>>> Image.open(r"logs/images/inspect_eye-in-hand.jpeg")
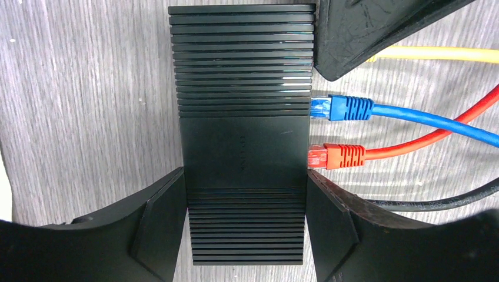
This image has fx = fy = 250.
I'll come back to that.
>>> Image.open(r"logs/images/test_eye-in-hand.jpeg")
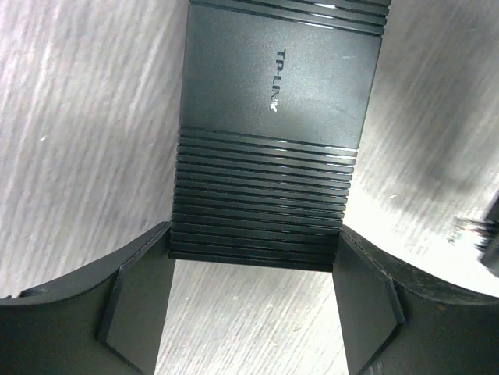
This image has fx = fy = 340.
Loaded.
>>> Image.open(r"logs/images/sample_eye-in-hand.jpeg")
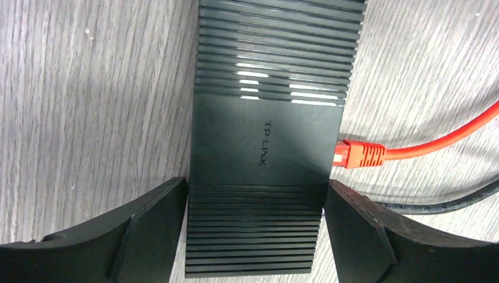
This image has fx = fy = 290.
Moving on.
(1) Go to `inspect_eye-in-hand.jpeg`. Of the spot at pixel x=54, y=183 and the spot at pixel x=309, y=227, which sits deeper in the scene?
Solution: The spot at pixel x=54, y=183.
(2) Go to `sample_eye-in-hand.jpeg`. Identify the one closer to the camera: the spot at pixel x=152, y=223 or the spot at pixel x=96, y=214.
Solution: The spot at pixel x=152, y=223.
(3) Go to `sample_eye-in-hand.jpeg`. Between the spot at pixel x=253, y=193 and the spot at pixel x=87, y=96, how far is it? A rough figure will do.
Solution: Roughly 3 inches.
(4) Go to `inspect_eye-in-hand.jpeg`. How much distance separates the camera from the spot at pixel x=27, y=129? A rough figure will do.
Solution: Roughly 6 inches.
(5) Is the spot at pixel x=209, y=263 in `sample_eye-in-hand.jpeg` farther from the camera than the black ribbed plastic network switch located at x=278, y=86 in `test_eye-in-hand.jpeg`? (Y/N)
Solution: Y.
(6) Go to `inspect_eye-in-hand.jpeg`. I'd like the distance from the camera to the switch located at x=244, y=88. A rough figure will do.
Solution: Roughly 5 inches.
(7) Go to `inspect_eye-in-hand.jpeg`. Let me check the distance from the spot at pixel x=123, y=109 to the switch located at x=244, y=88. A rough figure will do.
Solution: Roughly 3 inches.
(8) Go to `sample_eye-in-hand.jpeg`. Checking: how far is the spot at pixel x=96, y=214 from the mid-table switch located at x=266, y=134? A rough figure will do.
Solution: Roughly 4 inches.
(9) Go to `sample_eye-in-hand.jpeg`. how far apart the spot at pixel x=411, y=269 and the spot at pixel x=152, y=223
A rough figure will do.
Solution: Roughly 3 inches.
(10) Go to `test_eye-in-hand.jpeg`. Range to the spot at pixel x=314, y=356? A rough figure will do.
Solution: Roughly 7 inches.
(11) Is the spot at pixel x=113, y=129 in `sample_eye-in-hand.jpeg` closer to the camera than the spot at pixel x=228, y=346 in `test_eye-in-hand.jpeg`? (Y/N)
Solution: Y.
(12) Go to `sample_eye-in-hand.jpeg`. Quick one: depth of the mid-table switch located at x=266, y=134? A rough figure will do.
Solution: Roughly 5 inches.
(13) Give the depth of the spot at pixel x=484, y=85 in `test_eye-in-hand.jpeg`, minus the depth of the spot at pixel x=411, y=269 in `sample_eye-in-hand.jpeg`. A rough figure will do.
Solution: 3 inches.
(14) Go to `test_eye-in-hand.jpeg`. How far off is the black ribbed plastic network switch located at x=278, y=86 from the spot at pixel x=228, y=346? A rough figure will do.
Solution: Roughly 5 inches.
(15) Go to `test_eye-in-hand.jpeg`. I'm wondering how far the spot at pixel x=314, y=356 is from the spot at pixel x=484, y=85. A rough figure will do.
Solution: Roughly 6 inches.
